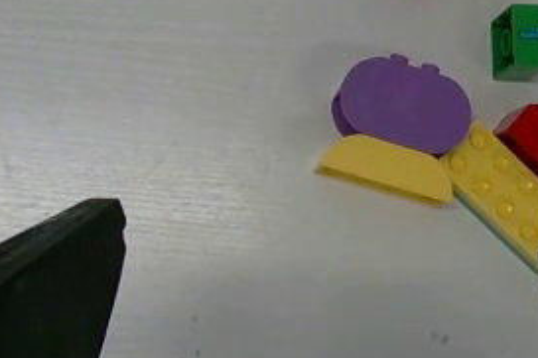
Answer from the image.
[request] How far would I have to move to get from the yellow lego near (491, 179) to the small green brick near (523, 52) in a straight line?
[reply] about 2.5 in
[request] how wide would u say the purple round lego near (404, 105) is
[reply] about 1.4 in
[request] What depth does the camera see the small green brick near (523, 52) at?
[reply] about 14.8 in
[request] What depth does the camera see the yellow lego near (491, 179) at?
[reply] about 14.7 in
